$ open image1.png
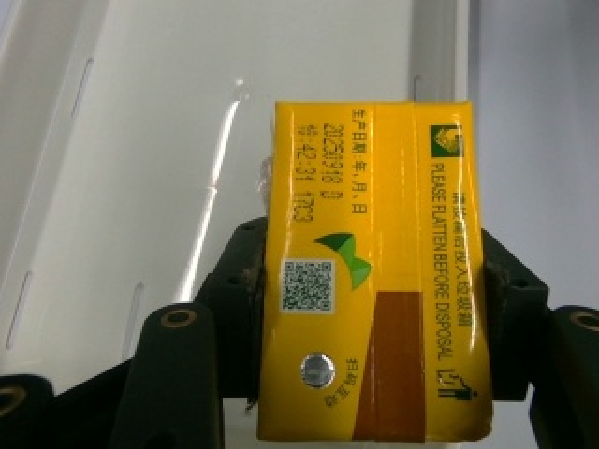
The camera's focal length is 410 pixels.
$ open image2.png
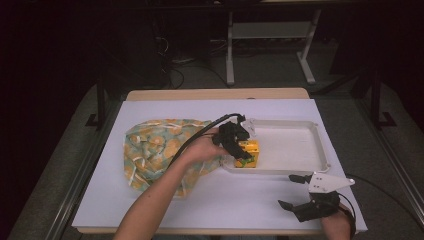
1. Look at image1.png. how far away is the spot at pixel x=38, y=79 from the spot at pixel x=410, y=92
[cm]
18.3 cm
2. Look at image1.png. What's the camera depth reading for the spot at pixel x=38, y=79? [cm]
20.5 cm
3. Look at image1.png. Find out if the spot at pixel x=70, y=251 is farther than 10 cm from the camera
Yes
